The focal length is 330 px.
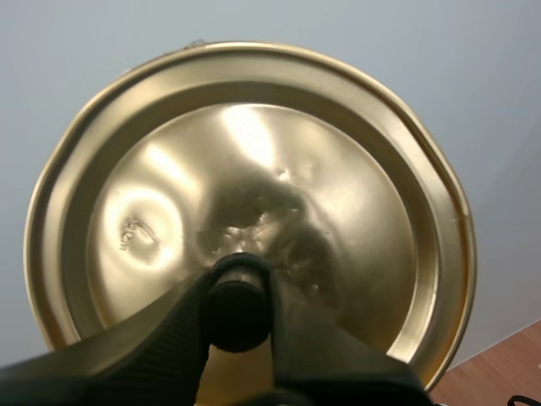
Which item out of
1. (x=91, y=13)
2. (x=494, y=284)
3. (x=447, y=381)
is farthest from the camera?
(x=447, y=381)

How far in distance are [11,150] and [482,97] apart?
504mm

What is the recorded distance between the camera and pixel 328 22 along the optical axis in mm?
321

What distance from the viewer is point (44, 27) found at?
279 millimetres

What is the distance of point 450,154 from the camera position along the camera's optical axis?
401mm

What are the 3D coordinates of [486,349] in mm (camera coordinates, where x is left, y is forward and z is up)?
(-376, 583, -265)

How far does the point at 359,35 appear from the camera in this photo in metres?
0.33

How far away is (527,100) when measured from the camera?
0.40 meters

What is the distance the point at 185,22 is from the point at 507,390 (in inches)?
27.68

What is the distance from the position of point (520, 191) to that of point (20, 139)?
599 millimetres

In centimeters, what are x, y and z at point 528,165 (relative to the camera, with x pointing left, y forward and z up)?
(-33.9, 43.7, 5.0)

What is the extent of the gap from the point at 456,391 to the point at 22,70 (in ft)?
2.47

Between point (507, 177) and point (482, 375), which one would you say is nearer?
point (507, 177)

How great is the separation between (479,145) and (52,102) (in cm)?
47.3

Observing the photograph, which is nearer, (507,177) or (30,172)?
(30,172)

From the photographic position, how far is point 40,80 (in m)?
0.29

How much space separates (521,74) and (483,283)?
308mm

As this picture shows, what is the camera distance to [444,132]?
0.39m

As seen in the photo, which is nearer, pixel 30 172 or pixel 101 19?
pixel 101 19

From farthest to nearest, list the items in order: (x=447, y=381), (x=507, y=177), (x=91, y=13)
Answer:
(x=447, y=381), (x=507, y=177), (x=91, y=13)

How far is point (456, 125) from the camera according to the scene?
0.39 m

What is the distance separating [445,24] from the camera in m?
0.34

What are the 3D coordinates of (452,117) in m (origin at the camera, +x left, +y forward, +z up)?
(-0.208, 0.385, 0.099)
